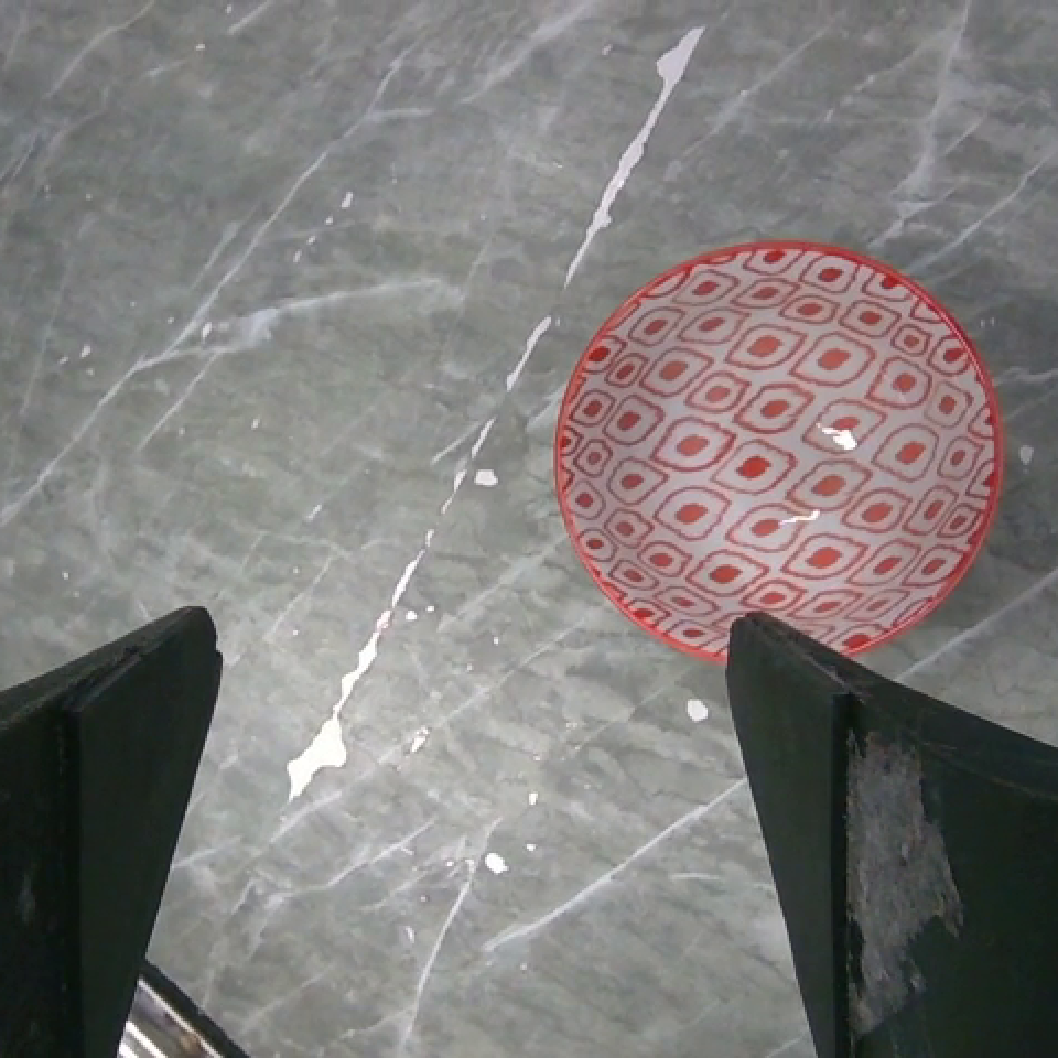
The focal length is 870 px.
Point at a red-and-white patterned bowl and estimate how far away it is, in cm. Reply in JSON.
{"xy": [779, 452], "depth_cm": 28.0}
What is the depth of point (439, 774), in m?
0.326
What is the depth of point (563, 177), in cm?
31.7
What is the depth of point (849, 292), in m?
0.239
